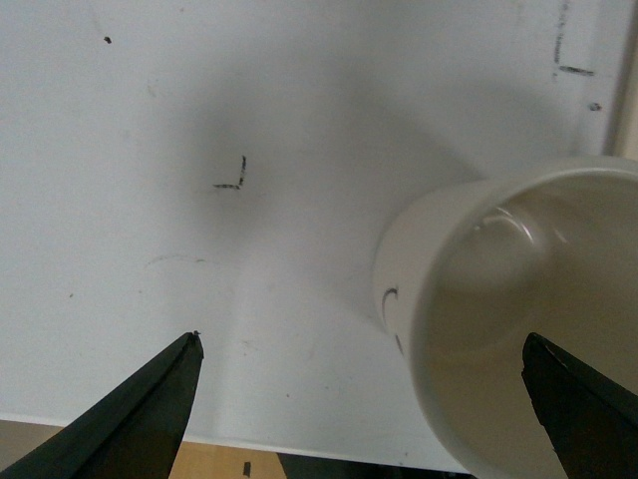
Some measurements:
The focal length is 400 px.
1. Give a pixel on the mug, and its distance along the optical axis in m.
<470, 258>, 0.184 m
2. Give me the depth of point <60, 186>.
0.179 m.
